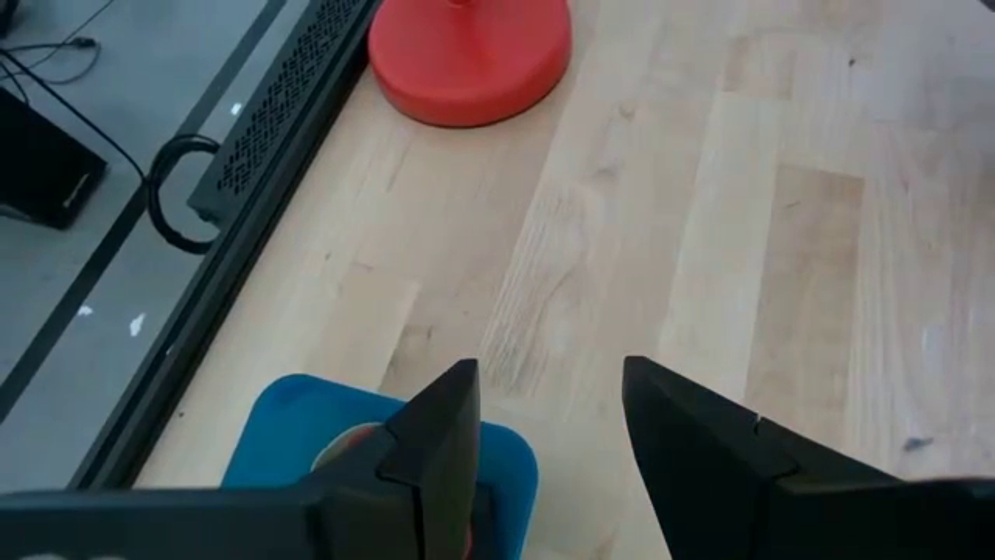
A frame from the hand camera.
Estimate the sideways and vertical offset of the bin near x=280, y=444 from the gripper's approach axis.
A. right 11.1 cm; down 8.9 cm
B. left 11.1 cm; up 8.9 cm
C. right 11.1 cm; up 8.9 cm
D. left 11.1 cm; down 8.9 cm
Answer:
D. left 11.1 cm; down 8.9 cm
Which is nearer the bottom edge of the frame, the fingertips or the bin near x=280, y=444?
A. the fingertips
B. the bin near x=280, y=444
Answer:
B. the bin near x=280, y=444
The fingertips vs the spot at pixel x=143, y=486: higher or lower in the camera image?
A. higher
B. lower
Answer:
A. higher
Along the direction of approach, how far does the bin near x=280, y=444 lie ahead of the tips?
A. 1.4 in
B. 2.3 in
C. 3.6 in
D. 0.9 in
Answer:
C. 3.6 in
